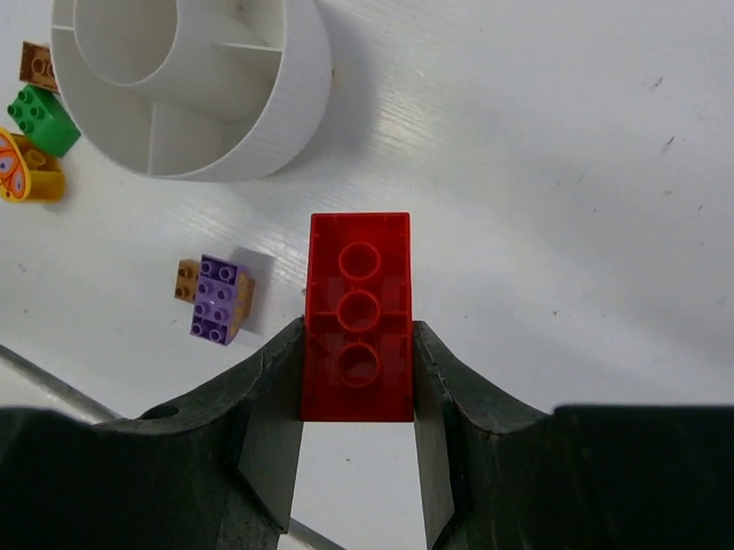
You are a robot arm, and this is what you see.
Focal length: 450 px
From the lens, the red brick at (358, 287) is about 14 centimeters away.
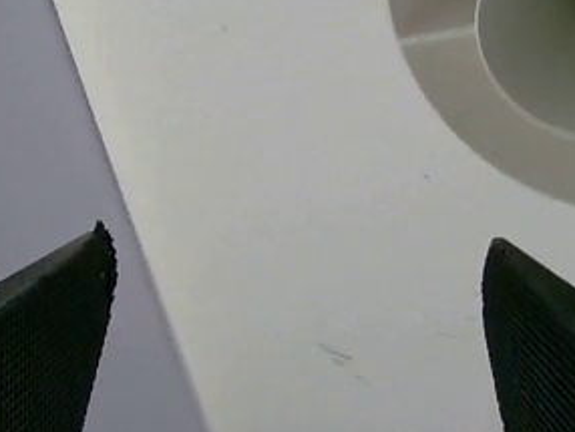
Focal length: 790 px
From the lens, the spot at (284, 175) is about 49 centimeters away.
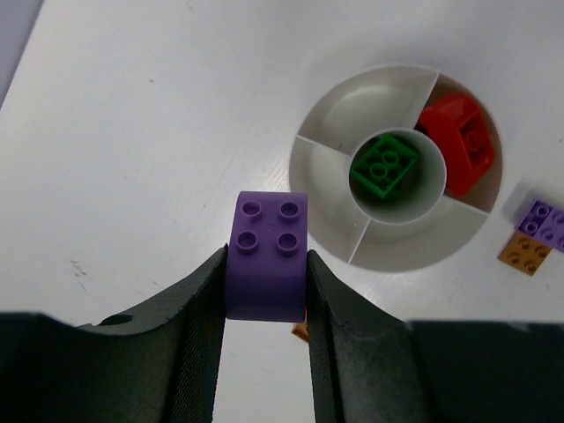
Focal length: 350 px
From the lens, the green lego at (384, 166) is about 26 centimeters away.
